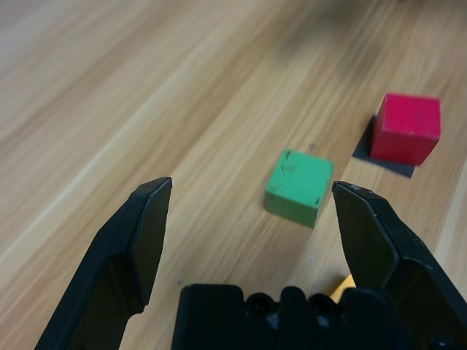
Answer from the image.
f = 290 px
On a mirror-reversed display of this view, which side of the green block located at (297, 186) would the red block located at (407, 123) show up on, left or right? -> left
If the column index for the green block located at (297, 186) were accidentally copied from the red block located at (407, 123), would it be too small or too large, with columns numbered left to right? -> too large
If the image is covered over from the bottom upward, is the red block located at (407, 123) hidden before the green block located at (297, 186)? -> no
